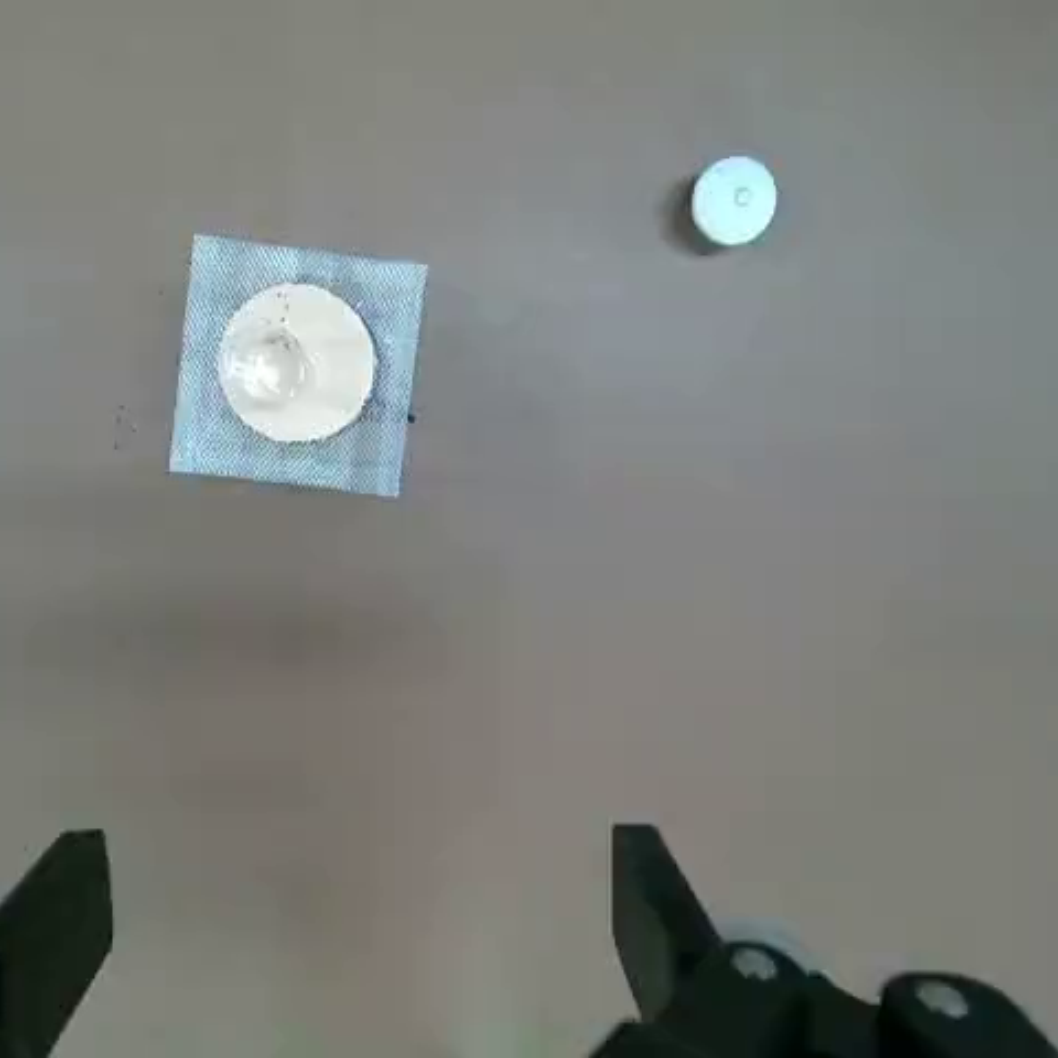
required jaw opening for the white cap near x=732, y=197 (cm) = 5.0
